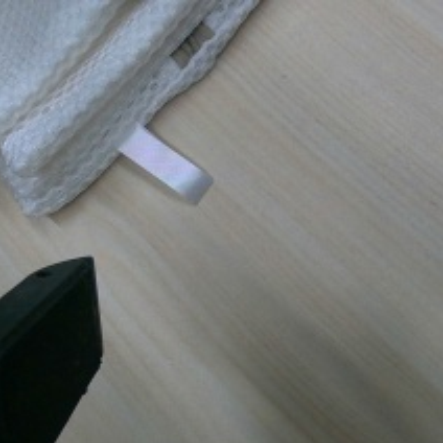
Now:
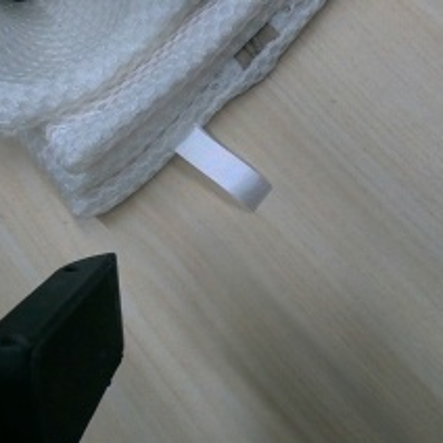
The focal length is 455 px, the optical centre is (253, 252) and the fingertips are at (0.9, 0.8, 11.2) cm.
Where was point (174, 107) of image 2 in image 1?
[116, 107]
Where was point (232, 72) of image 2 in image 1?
[170, 71]
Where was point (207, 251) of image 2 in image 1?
[157, 244]
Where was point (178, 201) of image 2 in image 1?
[125, 197]
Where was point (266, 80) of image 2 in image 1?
[206, 78]
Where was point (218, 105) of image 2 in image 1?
[158, 104]
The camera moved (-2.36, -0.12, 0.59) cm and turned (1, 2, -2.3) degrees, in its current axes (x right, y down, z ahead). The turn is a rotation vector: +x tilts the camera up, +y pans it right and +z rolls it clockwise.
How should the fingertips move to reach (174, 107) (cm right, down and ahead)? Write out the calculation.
Match in image 1: (116, 107)
Lens distortion: small
With the camera's turn undone = (116, 107) rotated by (-1, -2, 2.3) degrees = (105, 108)
Shift in x = 105 - 174 = -69 px
Pixels from centre = 105 - 253 = -148 px
Depth = (focal length * move right - pixels from centre * move ahead) / shift = (455 * (-2.36) - (-148) * 0.59) / (-69) = (-1073.8 - (-87.32)) / (-69) = -986.48 / (-69) = 14.3 cm
Right of the camera = (x - centre x) * depth / focal length = (174 - 253) * 14.3 / 455 = -2.5 cm
Down from the camera = (y - centre y) * depth / focal length = (107 - 252) * 14.3 / 455 = -4.6 cm
Offset = (right, down, depth) - fingertips = (-2.5, -4.6, 14.3) - (0.9, 0.8, 11.2) = (-3.4, -5.4, 3.1) cm
Would the fingertips close on that exact spot? no
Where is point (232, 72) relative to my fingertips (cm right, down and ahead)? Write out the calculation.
Match in image 1: (170, 71)
Lens distortion: small
With the camera's turn undone = (170, 71) rotated by (-1, -2, 2.3) degrees = (161, 75)
Shift in x = 161 - 232 = -71 px
Pixels from centre = 161 - 253 = -92 px
Depth = (focal length * move right - pixels from centre * move ahead) / shift = (455 * (-2.36) - (-92) * 0.59) / (-71) = (-1073.8 - (-54.28)) / (-71) = -1019.52 / (-71) = 14.4 cm
Right of the camera = (x - centre x) * depth / focal length = (232 - 253) * 14.4 / 455 = -0.7 cm
Down from the camera = (y - centre y) * depth / focal length = (72 - 252) * 14.4 / 455 = -5.7 cm
Offset = (right, down, depth) - fingertips = (-0.7, -5.7, 14.4) - (0.9, 0.8, 11.2) = (-1.6, -6.5, 3.2) cm
Would the fingertips close on that exact spot? no
